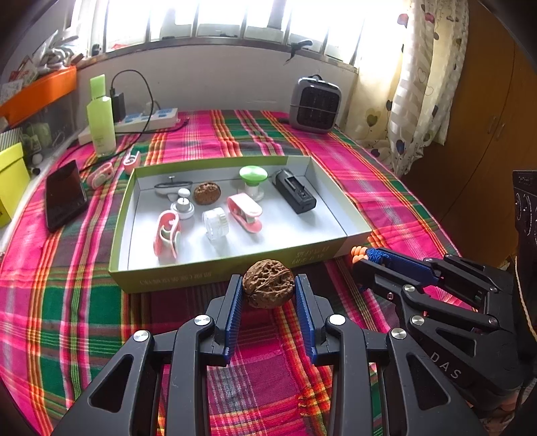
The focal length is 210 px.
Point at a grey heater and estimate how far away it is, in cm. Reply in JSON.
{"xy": [315, 104], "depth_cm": 40.0}
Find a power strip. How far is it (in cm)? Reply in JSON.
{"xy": [163, 120], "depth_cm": 35.3}
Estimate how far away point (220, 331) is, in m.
0.072
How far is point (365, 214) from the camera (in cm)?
26.8
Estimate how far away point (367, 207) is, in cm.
27.8
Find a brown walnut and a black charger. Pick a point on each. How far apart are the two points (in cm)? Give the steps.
Brown walnut: at (269, 283), depth ~ 10.6 cm
Black charger: at (294, 195), depth ~ 23.8 cm
Gap across the image ~ 7.4 cm
Depth gap = 23.8 - 10.6 = 13.2 cm
Straight-line distance = sqrt(gap across the image**2 + depth gap**2) = sqrt(7.4**2 + 13.2**2) = 15.1 cm
